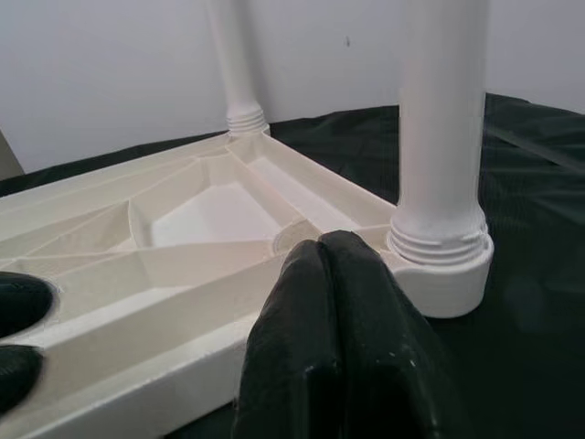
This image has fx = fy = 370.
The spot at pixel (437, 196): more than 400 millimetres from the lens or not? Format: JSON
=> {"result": false}
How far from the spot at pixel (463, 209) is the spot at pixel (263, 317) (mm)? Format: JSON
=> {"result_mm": 138}
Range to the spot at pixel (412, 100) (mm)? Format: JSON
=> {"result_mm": 162}
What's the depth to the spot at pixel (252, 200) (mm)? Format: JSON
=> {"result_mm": 340}
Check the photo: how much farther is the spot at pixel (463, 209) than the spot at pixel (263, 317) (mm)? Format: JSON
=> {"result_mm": 106}
